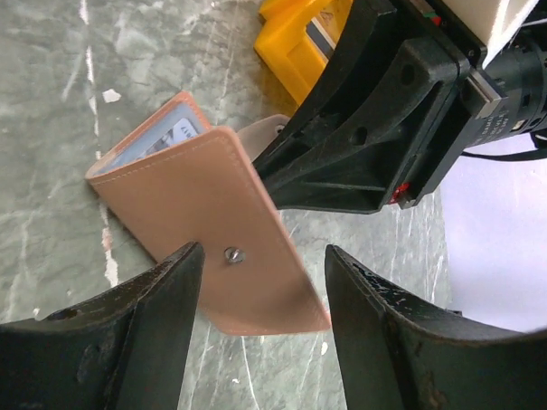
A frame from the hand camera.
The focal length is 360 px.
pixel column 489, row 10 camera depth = 13 centimetres
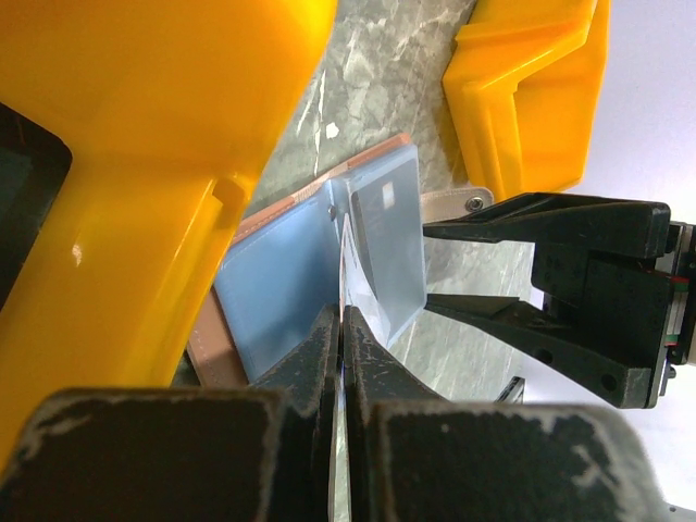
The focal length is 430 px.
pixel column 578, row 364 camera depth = 20 centimetres
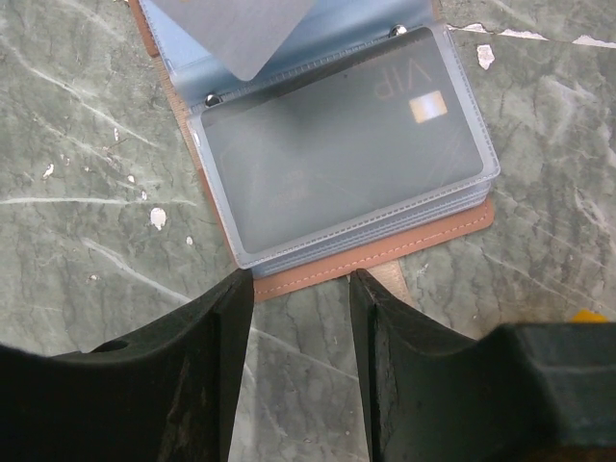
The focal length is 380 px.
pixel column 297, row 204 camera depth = 13 centimetres
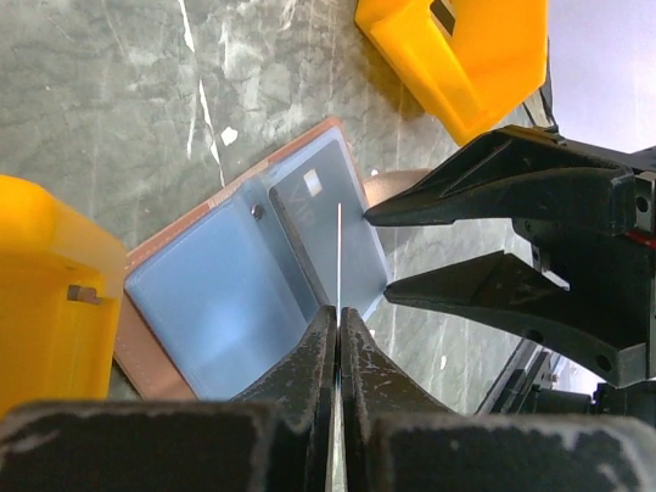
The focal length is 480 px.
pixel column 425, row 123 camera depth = 34 centimetres
